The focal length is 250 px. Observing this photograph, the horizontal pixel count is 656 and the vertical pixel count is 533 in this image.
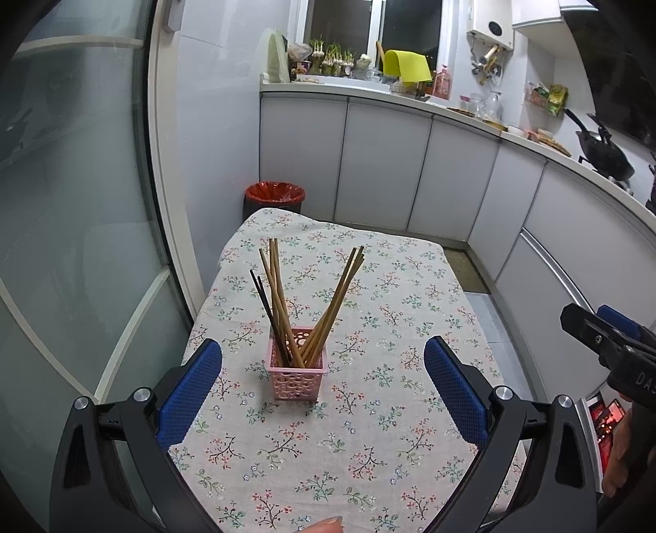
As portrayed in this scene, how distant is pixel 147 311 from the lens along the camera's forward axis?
312 millimetres

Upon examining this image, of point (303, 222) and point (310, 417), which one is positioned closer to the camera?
point (310, 417)

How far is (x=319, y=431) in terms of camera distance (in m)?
0.32

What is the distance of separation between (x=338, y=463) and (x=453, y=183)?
4.210 ft

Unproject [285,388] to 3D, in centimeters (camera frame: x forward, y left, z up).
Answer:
(33.3, 5.5, -16.9)

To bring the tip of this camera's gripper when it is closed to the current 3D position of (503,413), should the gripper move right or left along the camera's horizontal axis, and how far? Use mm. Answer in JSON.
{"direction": "right", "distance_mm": 56}

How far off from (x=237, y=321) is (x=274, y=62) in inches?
46.26

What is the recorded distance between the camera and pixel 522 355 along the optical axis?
0.75 m

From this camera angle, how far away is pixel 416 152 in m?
1.05

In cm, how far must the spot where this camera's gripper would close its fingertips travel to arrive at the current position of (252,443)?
28.0

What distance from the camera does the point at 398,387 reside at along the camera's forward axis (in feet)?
1.25

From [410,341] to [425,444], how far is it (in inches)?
8.32

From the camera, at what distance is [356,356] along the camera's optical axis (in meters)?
0.43

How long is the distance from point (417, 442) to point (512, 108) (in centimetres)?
182.6

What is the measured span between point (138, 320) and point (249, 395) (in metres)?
0.20

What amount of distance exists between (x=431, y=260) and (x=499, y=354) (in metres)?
0.55

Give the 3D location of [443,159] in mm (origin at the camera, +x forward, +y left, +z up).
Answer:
(1053, -586, 545)

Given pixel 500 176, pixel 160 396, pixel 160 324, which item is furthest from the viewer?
pixel 500 176

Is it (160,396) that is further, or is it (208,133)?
(208,133)

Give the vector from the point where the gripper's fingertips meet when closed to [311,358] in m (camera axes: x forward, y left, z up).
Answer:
(0.204, 0.016, -0.087)

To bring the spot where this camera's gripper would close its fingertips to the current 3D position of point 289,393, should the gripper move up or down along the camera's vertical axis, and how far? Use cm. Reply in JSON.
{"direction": "down", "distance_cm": 14.9}

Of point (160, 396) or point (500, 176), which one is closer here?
point (160, 396)

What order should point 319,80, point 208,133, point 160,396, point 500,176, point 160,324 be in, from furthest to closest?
1. point 319,80
2. point 500,176
3. point 208,133
4. point 160,324
5. point 160,396

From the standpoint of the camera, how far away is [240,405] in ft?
1.09

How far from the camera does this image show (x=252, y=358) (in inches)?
15.96

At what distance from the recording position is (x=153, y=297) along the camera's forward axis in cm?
32.1

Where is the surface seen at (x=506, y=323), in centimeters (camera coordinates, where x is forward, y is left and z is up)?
(92.2, -84.6, -24.3)
